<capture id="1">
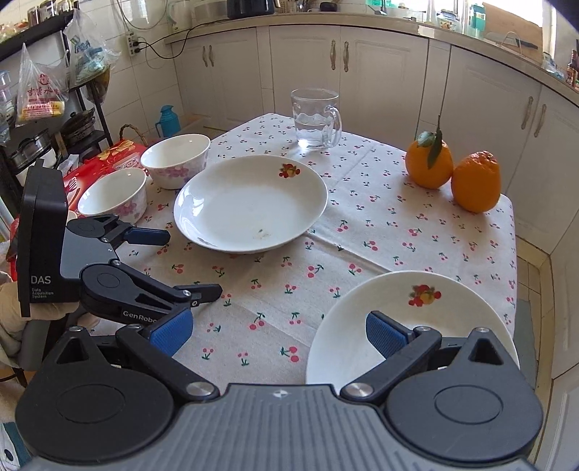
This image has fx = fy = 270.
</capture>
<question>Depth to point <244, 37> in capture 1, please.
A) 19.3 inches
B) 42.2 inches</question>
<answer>B) 42.2 inches</answer>
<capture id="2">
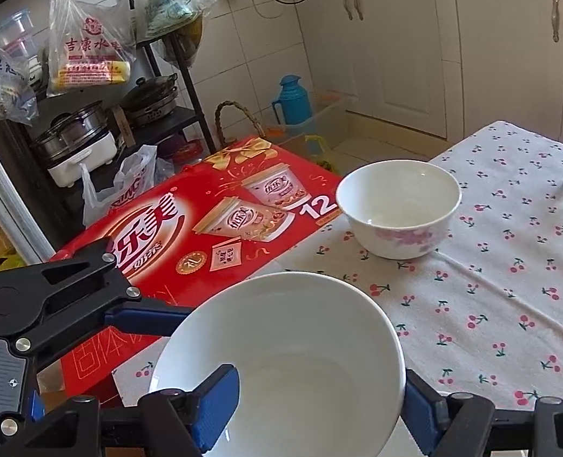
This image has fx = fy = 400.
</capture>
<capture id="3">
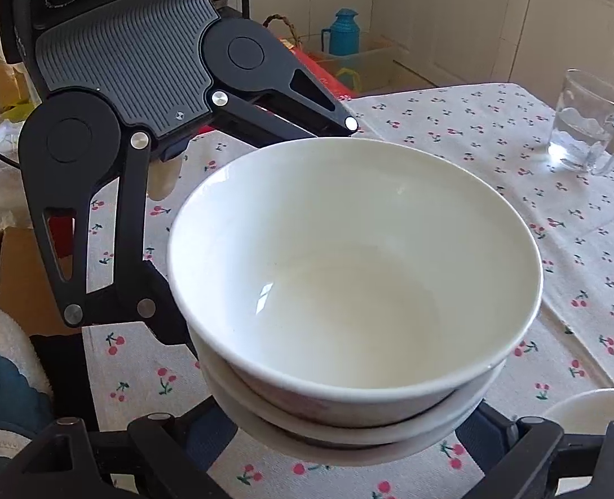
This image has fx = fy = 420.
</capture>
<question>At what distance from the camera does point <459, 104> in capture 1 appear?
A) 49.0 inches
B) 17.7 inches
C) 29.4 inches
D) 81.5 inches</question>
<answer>C) 29.4 inches</answer>
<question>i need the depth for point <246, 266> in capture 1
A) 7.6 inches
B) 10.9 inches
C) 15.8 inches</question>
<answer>B) 10.9 inches</answer>
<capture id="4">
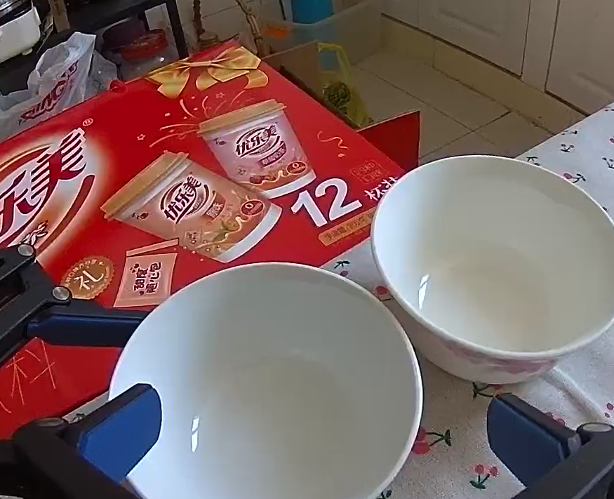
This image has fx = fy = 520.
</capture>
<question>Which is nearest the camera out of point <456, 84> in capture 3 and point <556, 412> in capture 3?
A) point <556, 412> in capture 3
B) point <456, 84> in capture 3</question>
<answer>A) point <556, 412> in capture 3</answer>
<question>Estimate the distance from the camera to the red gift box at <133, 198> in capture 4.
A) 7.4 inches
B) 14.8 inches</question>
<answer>B) 14.8 inches</answer>
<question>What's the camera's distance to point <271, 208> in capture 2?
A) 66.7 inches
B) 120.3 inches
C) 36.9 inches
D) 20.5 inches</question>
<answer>D) 20.5 inches</answer>
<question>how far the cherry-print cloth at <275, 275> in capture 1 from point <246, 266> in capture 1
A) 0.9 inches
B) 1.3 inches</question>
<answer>B) 1.3 inches</answer>
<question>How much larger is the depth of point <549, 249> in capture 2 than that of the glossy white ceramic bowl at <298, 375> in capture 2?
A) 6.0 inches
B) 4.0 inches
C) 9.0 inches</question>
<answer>A) 6.0 inches</answer>
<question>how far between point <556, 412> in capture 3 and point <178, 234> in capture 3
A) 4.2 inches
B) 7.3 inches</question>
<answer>B) 7.3 inches</answer>
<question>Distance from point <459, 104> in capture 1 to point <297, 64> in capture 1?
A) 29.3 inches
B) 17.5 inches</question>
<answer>A) 29.3 inches</answer>
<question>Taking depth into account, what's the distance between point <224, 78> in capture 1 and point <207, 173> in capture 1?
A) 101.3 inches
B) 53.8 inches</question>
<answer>B) 53.8 inches</answer>
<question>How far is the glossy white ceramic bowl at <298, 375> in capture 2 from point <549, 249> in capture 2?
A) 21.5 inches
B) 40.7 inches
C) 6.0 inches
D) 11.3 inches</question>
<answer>D) 11.3 inches</answer>
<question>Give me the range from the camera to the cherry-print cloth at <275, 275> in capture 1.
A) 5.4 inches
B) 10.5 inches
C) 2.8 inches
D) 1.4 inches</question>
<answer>B) 10.5 inches</answer>
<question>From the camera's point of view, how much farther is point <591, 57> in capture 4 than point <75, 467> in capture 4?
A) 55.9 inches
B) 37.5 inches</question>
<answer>B) 37.5 inches</answer>
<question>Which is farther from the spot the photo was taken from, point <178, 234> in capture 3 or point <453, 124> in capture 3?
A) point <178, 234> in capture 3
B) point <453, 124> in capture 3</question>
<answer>B) point <453, 124> in capture 3</answer>
